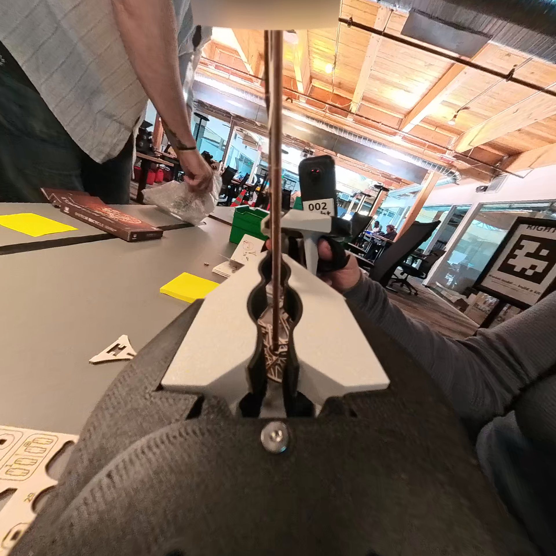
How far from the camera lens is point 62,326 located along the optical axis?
0.716 feet

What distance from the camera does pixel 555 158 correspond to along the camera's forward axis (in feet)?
13.548

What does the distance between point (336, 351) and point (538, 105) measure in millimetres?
5457

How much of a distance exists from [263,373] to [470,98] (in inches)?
232.40

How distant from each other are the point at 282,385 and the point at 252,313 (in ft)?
0.609

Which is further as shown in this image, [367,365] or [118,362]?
[118,362]

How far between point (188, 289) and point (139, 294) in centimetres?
6.6

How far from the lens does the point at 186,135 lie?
1.861 ft

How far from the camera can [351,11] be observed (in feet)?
10.601

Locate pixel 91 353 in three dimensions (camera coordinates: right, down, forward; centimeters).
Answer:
(-16.3, 6.6, 20.4)

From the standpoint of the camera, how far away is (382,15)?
268.4cm

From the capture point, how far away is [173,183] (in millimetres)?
702

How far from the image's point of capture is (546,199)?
4.036m

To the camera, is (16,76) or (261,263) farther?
(16,76)

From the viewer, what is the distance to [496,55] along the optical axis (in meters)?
2.999

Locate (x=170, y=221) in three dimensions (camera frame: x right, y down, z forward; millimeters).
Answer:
(-307, -160, 665)

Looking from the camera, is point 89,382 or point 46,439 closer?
point 46,439
